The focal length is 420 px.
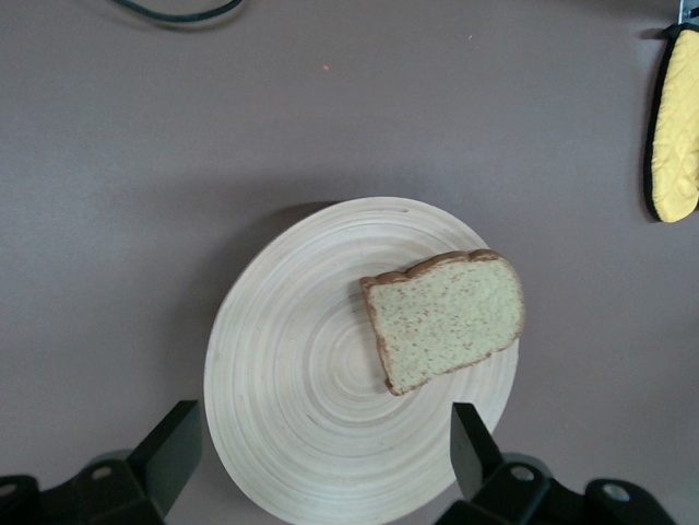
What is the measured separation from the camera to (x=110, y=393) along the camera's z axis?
32.5cm

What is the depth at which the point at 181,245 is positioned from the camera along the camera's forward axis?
1.088 feet

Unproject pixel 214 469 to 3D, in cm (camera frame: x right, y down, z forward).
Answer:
(-12.1, 17.7, 36.8)

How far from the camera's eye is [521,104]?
1.451 ft

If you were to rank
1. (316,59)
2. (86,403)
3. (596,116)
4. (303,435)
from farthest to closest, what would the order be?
(596,116), (303,435), (316,59), (86,403)

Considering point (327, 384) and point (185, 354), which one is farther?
point (327, 384)

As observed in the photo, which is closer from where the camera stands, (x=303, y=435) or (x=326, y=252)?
(x=326, y=252)

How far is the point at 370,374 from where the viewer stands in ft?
1.320

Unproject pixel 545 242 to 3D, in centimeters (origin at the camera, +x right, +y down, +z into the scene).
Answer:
(21.9, -2.8, 48.1)

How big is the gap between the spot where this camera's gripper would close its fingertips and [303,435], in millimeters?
232

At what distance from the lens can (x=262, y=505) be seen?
34.6cm

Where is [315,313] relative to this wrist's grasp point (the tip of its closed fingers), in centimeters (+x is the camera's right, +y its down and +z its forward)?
(-2.2, -2.2, 20.3)

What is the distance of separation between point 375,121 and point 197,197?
0.555 ft

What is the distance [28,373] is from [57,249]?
0.300 feet

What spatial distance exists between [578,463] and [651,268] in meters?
0.276

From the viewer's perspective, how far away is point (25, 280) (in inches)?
11.58

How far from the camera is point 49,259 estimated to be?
298 mm

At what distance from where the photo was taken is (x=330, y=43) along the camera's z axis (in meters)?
0.357

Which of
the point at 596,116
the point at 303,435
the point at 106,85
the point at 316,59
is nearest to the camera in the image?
the point at 106,85

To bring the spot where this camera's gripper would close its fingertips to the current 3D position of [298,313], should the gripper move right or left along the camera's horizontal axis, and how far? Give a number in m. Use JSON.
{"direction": "left", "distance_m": 0.036}

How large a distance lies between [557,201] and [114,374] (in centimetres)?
47.2

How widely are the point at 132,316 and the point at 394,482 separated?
28.5cm

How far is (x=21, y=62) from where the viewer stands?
279mm

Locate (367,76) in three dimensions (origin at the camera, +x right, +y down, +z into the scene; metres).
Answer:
(0.013, -0.169, 0.373)

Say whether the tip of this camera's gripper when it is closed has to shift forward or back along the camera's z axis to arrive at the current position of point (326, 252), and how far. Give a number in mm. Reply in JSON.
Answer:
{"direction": "forward", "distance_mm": 185}

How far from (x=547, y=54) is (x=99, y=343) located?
50.7 cm

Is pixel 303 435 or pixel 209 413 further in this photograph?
pixel 303 435
